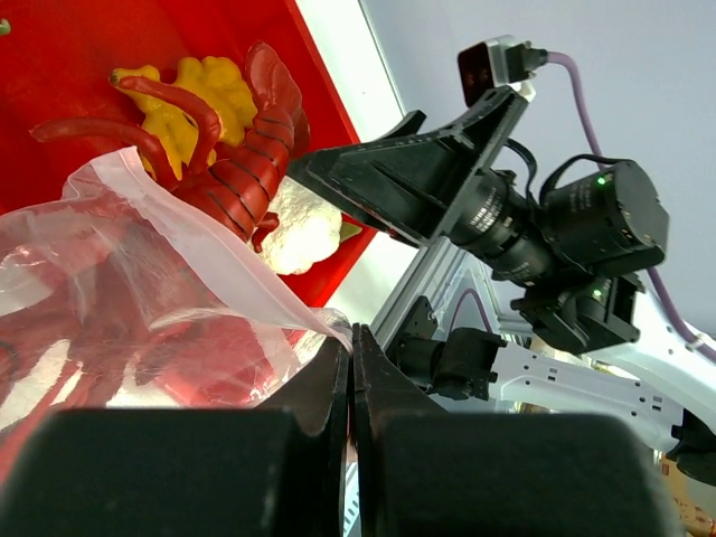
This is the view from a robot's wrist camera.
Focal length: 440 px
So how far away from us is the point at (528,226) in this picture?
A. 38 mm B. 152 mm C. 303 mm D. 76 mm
C
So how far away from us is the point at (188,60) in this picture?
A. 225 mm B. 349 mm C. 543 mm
B
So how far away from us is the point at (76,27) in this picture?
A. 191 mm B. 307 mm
B
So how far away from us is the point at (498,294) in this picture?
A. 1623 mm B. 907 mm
B
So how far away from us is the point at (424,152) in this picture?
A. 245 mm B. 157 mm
A
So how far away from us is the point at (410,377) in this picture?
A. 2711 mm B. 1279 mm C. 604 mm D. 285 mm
C
